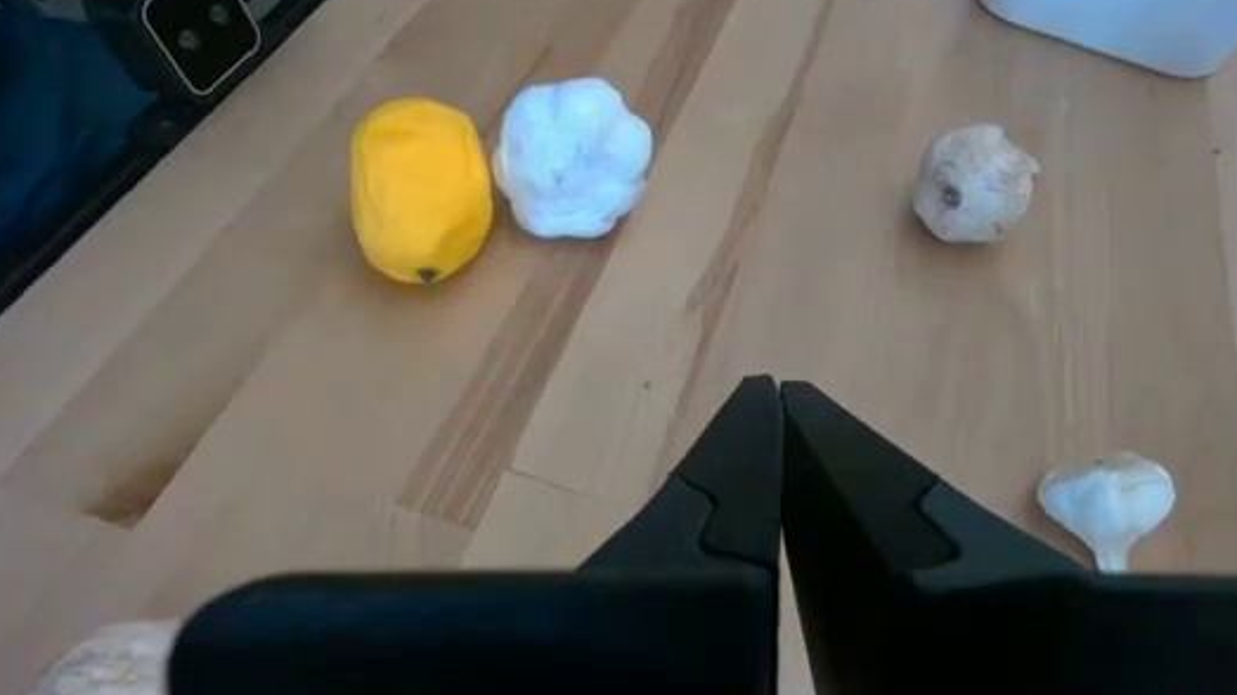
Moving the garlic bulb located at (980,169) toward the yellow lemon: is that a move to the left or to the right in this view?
Left

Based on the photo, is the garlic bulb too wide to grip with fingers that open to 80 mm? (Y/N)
N

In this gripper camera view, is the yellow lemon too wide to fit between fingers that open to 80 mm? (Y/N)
N

